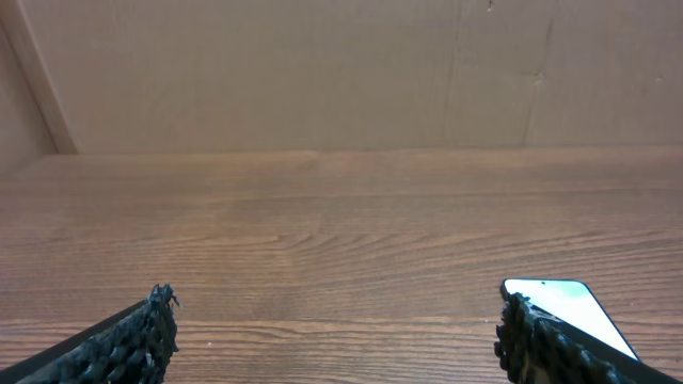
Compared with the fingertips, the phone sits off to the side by 196 mm right.
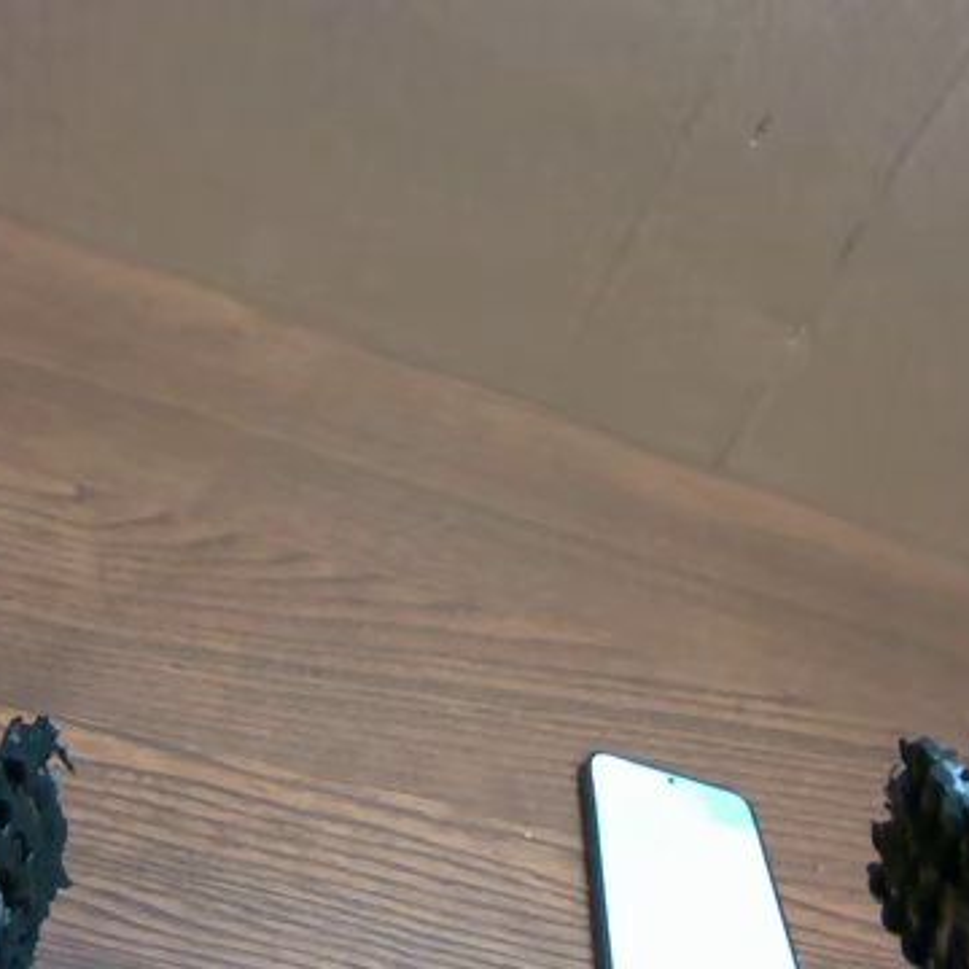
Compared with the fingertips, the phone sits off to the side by 73 mm right.
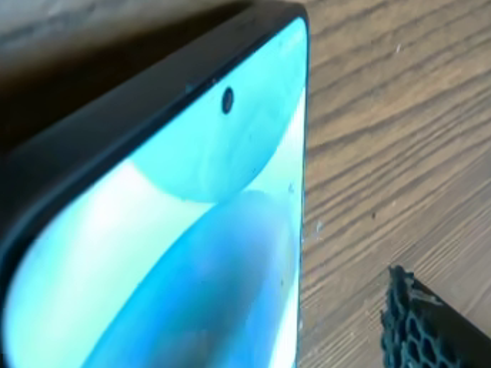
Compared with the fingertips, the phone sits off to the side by 19 mm left.
